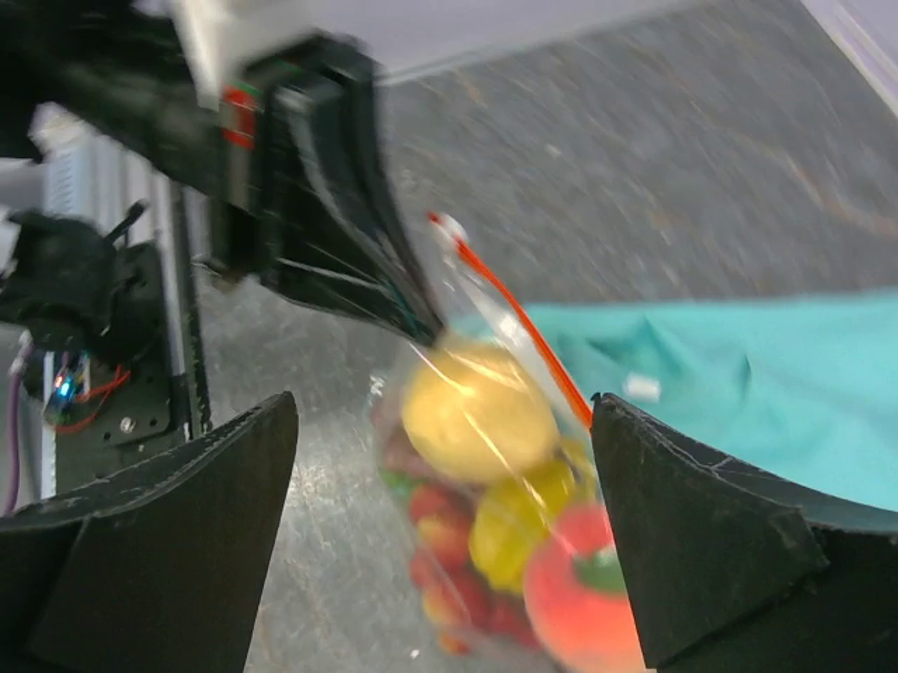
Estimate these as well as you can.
<question>Give the straight-line distance between the bag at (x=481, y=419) and the tool tip. (in centimeters) Digits only.</question>
<answer>12.9</answer>
